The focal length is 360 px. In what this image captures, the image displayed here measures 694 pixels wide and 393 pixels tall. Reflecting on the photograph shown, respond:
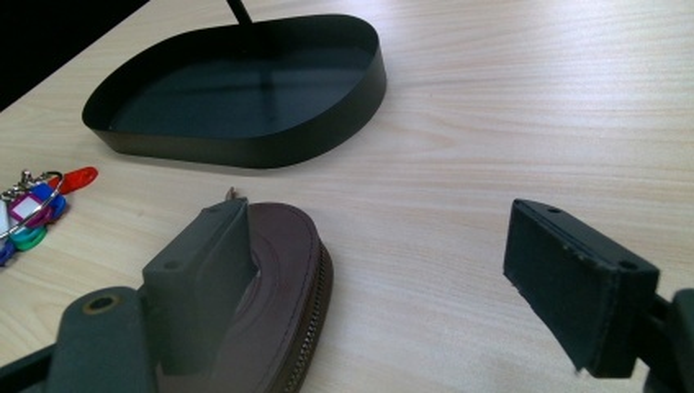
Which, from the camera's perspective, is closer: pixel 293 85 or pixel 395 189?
pixel 395 189

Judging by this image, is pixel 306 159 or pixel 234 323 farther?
pixel 306 159

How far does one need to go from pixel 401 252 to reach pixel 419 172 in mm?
54

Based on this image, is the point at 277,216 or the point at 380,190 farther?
the point at 380,190

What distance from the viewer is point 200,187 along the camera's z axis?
256 millimetres

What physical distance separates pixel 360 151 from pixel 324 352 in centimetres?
12.6

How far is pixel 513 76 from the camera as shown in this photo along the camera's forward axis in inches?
9.40

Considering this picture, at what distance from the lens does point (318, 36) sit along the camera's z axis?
0.322m

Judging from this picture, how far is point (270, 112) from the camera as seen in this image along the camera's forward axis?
0.946 feet

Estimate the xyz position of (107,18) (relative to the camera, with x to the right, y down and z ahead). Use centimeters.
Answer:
(-47.0, -34.8, 69.3)

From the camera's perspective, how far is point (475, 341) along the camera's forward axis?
0.145 m

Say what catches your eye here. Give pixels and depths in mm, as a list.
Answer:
- tray (246,140): 228 mm
- pouch (282,271): 160 mm

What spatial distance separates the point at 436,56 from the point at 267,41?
16.6 centimetres

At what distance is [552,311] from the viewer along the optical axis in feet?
0.258

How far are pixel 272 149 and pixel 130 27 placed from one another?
1.651 ft

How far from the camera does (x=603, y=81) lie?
0.703 ft

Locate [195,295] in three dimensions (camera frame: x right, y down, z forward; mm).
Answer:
(-29, 19, 68)

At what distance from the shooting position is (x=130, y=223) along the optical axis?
0.252 meters
